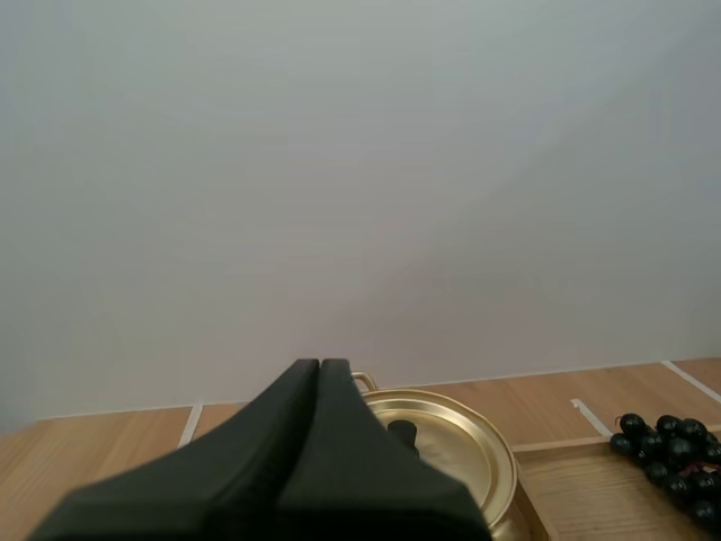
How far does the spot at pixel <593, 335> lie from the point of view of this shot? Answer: 0.555 metres
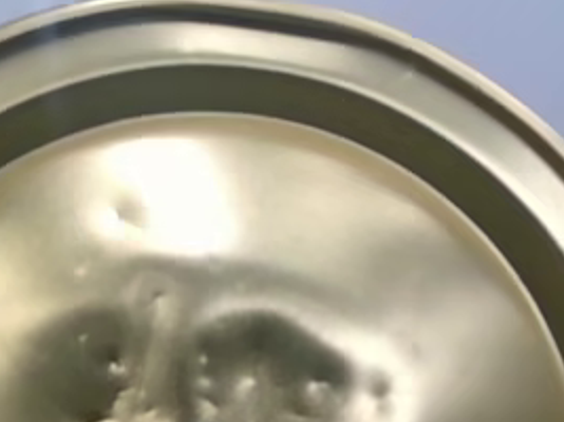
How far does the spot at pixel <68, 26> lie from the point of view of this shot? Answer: 0.141 metres
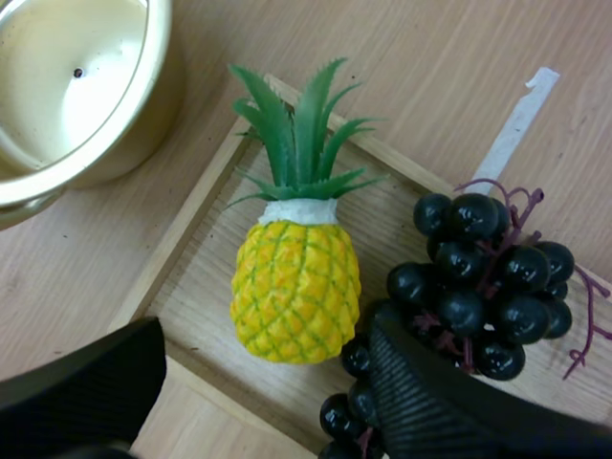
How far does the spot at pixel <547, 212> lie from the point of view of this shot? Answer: 0.205 metres
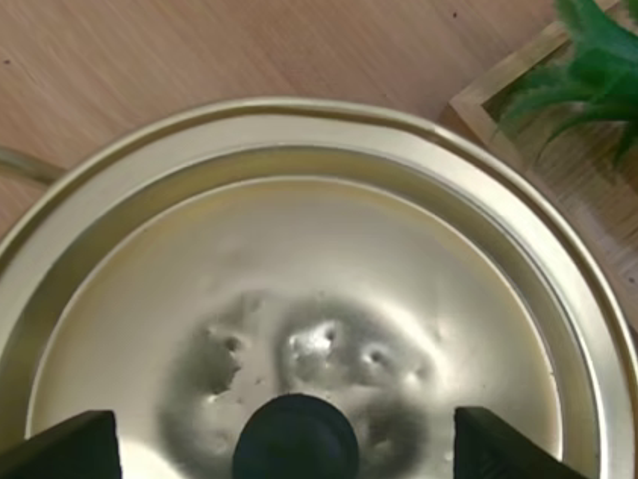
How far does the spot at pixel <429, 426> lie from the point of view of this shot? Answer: 0.136 metres
